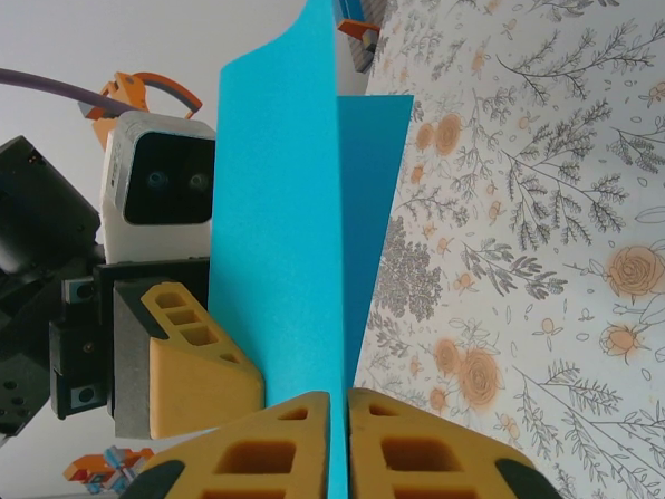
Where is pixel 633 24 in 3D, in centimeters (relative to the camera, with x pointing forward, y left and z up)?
(25.3, -17.6, 13.2)

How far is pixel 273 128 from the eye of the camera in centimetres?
13.7

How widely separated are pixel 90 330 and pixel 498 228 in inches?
11.00

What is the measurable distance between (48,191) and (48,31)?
0.438 meters

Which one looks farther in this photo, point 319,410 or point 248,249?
point 248,249

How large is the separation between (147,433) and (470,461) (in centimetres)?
12.2

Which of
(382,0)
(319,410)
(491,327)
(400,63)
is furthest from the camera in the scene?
(382,0)

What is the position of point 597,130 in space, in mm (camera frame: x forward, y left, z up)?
(266, -163, 73)

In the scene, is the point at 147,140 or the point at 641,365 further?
the point at 641,365

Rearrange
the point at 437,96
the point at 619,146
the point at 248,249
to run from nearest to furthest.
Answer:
the point at 248,249 → the point at 619,146 → the point at 437,96

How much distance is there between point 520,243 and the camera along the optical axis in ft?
1.028

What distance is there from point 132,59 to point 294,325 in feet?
1.893

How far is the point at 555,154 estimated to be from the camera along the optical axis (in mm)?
295

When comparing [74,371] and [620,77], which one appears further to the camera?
[620,77]

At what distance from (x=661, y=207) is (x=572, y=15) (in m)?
0.153

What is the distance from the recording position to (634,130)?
24.5 centimetres

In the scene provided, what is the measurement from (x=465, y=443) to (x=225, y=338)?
102 mm

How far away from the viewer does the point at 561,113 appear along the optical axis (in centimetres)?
29.3

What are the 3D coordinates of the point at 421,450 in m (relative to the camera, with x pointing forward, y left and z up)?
(0.073, -0.015, -0.034)

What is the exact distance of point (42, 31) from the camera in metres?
0.532

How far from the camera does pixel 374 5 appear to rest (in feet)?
2.152

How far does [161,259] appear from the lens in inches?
7.84

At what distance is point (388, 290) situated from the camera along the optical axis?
48.1cm
